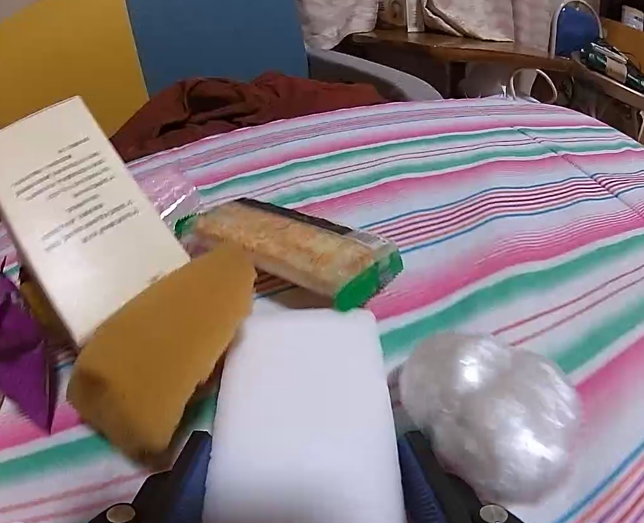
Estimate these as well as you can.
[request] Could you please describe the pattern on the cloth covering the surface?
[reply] The cloth has stripes in pink, green, blue and white.
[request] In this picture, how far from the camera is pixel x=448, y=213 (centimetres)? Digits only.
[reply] 22.9
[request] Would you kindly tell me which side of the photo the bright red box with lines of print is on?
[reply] It's on the left, but it's cream-white, not red.
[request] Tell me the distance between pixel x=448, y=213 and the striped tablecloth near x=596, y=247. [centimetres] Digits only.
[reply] 10.1
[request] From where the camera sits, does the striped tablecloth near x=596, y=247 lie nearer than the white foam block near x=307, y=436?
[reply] no
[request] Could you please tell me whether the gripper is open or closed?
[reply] The gripper's jaws are open, with a white block between them.
